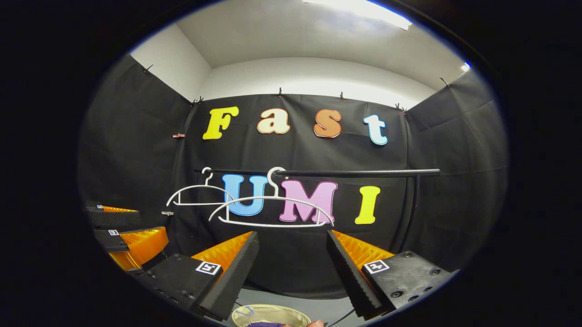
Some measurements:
Say the depth of the rail near (355,173). Answer: 301 millimetres
Say the depth of pixel (366,154). Answer: 911 millimetres
Say the depth of pixel (203,92). Answer: 1057 millimetres
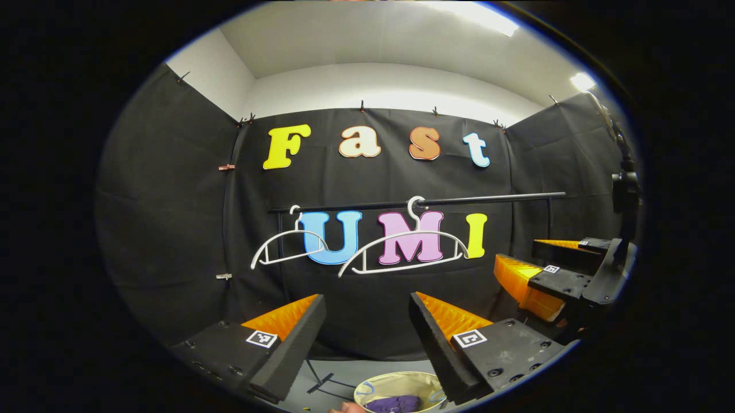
Say the depth of pixel (332,73). Answer: 1128 millimetres
Say the depth of the dark rail near (420,202). Answer: 430 millimetres
Say the depth of pixel (480,89). Answer: 1088 millimetres
